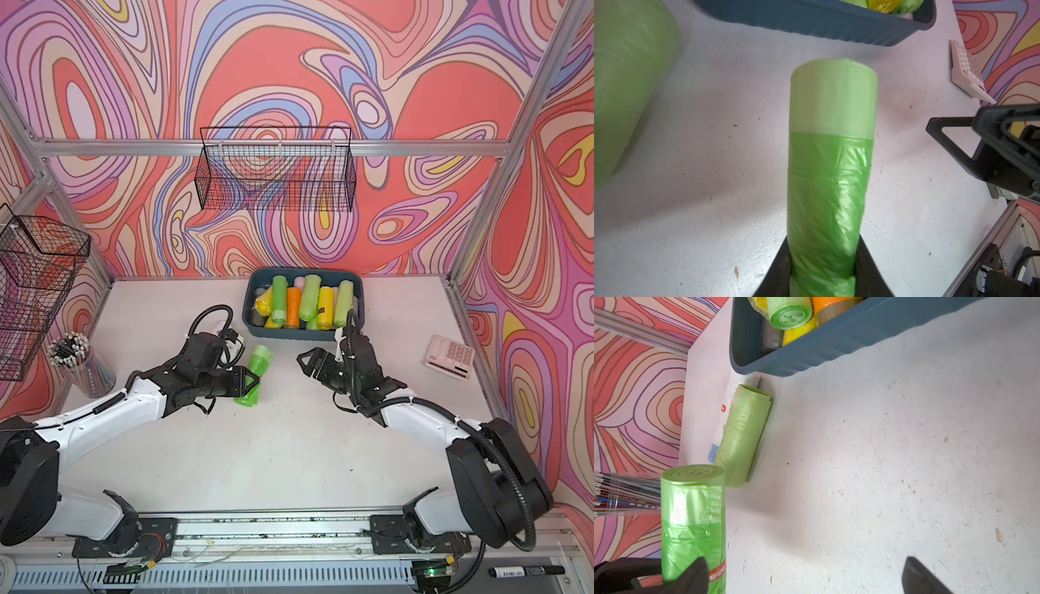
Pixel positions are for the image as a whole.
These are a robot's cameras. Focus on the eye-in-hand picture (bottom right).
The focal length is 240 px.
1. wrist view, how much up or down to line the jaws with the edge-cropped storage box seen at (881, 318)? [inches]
up by 3.2
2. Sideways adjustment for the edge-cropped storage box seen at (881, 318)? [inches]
right by 2.0
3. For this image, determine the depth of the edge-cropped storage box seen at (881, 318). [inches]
6.3
